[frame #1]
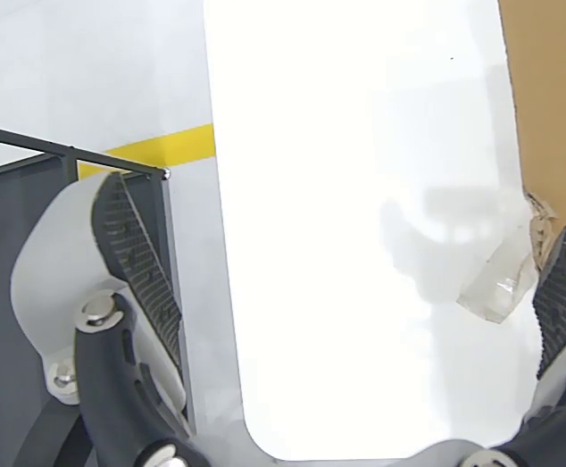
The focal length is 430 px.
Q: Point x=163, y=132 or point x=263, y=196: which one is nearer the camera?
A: point x=263, y=196
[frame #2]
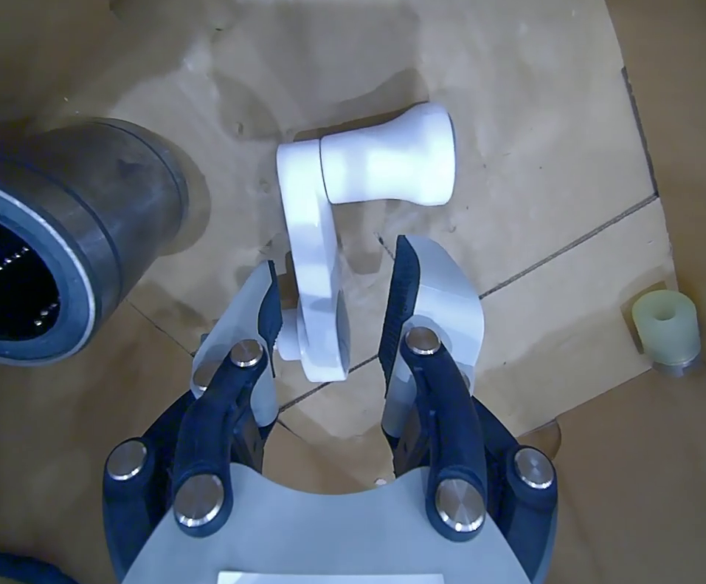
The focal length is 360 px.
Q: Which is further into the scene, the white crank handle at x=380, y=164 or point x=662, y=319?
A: point x=662, y=319
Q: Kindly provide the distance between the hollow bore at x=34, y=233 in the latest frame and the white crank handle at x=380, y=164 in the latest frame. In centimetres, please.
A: ~8.9cm
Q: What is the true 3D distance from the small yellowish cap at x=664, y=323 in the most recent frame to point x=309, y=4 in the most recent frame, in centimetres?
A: ~21.0cm
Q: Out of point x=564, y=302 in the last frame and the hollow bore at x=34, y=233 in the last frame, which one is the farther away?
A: point x=564, y=302 in the last frame
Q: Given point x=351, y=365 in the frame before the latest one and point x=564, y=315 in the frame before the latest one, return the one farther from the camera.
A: point x=351, y=365 in the frame before the latest one
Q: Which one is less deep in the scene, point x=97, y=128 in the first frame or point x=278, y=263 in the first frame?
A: point x=278, y=263 in the first frame
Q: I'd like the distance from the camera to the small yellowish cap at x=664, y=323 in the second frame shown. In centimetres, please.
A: ~17.1cm
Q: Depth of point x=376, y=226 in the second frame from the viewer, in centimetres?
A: ~14.9cm
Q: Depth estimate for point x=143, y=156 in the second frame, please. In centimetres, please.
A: ~11.2cm
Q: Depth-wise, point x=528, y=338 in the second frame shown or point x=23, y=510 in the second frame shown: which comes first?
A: point x=23, y=510 in the second frame shown
